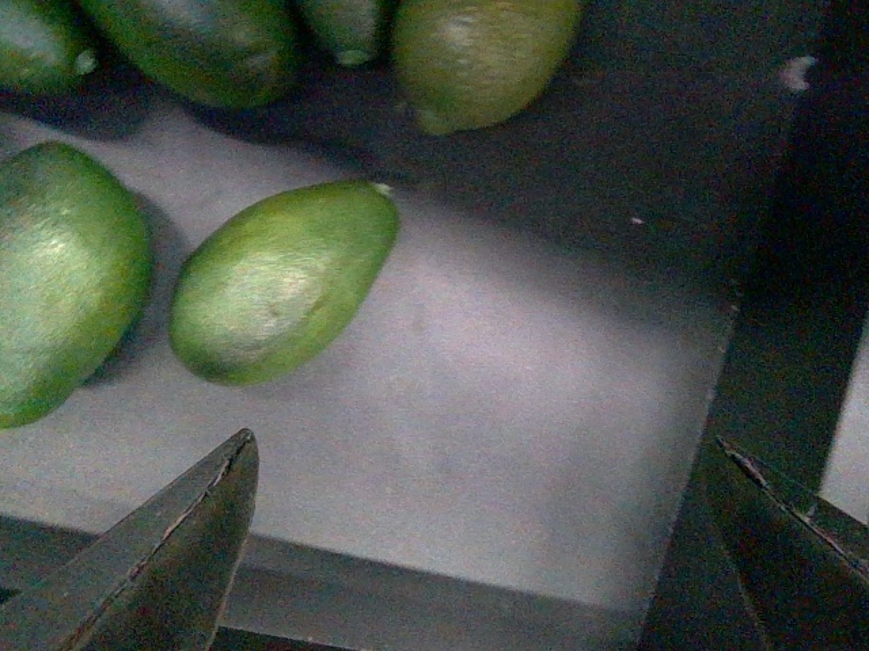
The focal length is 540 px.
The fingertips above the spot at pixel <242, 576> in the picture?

Yes.

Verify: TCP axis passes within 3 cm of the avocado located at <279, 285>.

No.

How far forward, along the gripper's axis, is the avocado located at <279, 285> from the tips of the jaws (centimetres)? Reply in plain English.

Approx. 7.4 cm.

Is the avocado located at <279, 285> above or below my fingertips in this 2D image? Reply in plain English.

In the 2D image, the avocado located at <279, 285> is above the fingertips.

